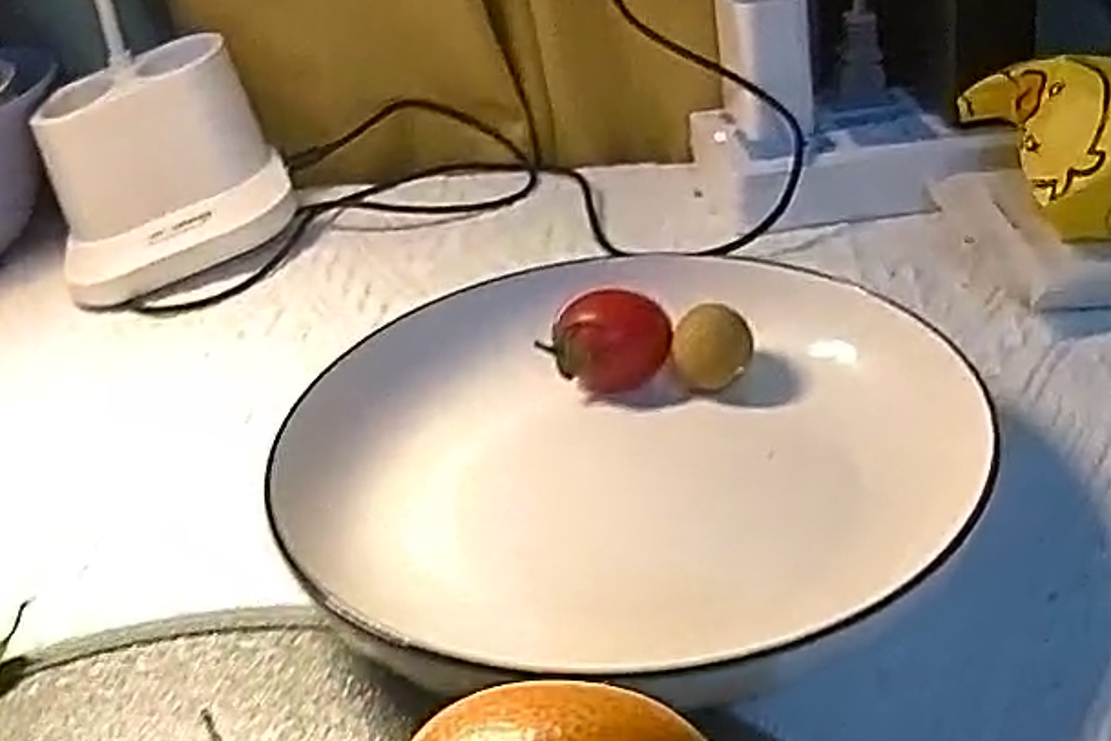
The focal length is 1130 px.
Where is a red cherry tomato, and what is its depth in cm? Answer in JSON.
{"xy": [606, 344], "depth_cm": 31.5}
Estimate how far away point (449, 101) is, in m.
0.480
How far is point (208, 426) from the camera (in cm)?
35.0
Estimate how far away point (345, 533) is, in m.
0.276
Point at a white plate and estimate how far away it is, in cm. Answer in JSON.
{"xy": [475, 517], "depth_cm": 28.8}
